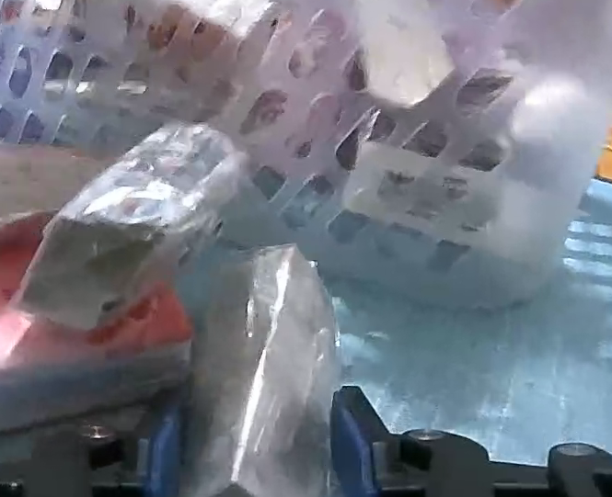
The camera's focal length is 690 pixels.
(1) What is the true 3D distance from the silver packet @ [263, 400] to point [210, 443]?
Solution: 13mm
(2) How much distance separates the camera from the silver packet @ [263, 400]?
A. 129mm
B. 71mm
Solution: A.
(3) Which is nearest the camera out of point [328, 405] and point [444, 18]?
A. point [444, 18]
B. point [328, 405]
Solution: B.
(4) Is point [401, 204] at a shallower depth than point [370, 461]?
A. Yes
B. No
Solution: B.
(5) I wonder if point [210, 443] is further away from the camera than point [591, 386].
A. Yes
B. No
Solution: B.
